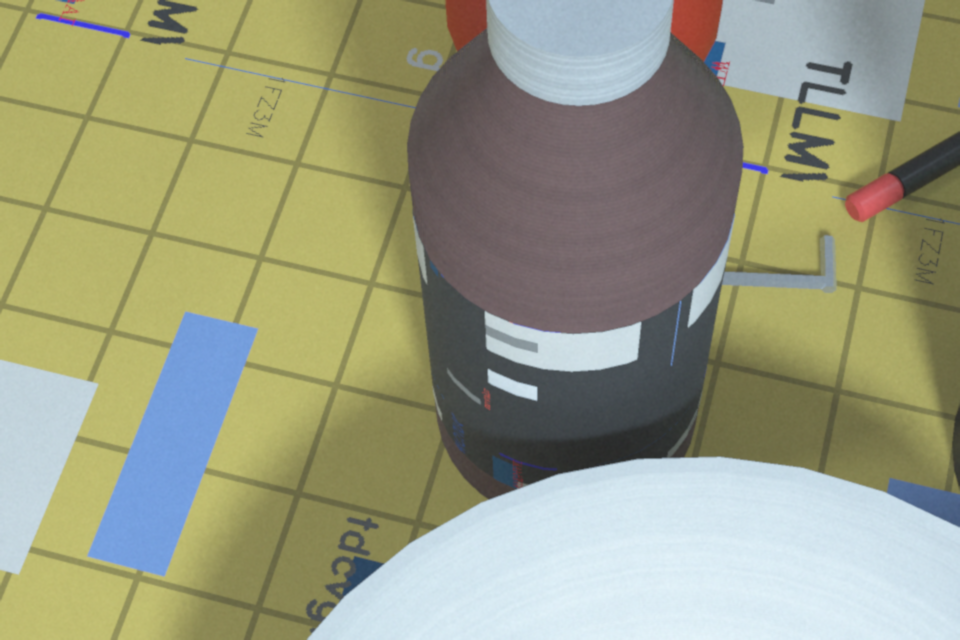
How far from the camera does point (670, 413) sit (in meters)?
0.37

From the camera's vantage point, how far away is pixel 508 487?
1.296 feet

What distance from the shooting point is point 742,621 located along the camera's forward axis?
37.2 cm

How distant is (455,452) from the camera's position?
0.40 meters

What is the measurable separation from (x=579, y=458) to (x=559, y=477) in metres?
0.02

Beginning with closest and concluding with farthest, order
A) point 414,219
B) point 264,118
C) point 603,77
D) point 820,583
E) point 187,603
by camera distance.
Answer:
point 603,77 → point 414,219 → point 820,583 → point 187,603 → point 264,118

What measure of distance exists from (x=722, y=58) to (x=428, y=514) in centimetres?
14.6

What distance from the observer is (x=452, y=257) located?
1.048 feet

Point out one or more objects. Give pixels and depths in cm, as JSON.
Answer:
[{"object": "hex key", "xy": [794, 280], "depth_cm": 43.0}]

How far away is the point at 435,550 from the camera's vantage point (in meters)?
0.34

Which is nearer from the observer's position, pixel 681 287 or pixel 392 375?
pixel 681 287

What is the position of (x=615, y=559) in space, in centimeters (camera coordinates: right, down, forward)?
(2.8, 4.9, 36.7)

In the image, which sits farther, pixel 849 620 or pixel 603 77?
pixel 849 620

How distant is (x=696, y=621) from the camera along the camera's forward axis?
0.37 metres

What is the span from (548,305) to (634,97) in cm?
4.2

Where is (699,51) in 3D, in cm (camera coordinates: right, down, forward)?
(5.2, -6.3, 42.4)

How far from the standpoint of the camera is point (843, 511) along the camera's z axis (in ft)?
1.15

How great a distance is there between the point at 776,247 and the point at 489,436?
103mm
